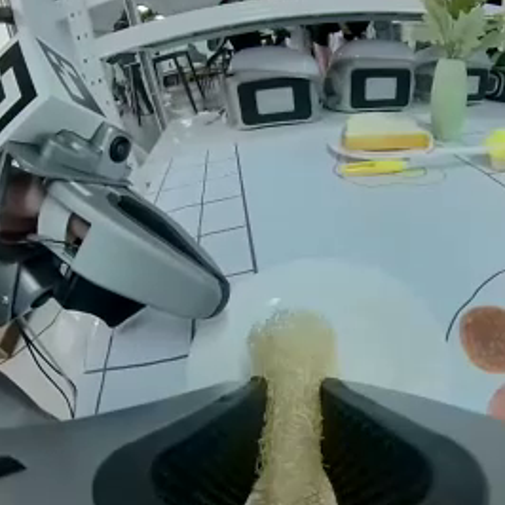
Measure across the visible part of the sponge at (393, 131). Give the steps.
Real span ≈ 10.9 cm
Edge pixels: (344, 131), (426, 131)
Apparent span = 426 − 344 = 82 px
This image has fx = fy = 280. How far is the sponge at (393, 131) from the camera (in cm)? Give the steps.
Distance from the camera = focal length × real span / apparent span = 280 × 10.9 / 82 = 37.2 cm
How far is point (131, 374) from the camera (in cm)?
16.9
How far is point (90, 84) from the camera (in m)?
0.587
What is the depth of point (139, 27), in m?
0.554
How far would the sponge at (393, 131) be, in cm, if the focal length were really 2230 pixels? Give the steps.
Distance from the camera = focal length × real span / apparent span = 2230 × 10.9 / 82 = 296.4 cm
